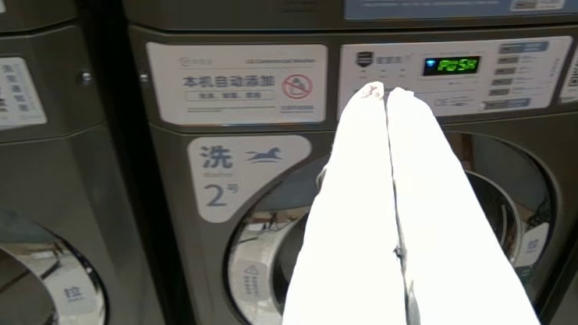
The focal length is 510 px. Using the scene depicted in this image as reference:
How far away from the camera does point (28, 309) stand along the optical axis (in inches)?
32.56

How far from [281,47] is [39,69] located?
0.840 feet

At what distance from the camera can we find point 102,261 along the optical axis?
775 mm

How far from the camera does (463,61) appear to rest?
57.5 centimetres

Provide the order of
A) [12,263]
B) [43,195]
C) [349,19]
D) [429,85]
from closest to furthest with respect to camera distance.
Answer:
[349,19] → [429,85] → [43,195] → [12,263]

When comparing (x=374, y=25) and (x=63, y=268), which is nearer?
(x=374, y=25)

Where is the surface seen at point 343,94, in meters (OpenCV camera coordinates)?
(0.064, -0.079, 0.589)

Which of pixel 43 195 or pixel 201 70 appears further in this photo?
pixel 43 195

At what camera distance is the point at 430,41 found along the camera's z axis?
55.2cm

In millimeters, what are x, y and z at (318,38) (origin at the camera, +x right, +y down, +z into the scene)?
(32, -132, 540)

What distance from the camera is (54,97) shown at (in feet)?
1.926

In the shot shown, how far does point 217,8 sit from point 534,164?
495 millimetres

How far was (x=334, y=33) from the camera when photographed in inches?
21.16

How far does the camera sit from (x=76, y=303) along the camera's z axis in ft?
2.693

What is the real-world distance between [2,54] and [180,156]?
214mm

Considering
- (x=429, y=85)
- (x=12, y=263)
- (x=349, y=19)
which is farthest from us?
(x=12, y=263)

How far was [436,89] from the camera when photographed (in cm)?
59.6

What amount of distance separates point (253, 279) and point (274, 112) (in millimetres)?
316

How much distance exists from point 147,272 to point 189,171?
25.8cm

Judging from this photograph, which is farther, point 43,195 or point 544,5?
point 43,195

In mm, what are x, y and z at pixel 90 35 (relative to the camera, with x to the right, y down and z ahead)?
(-215, -140, 577)

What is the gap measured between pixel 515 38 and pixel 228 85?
332mm

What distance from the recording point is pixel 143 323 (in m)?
0.904
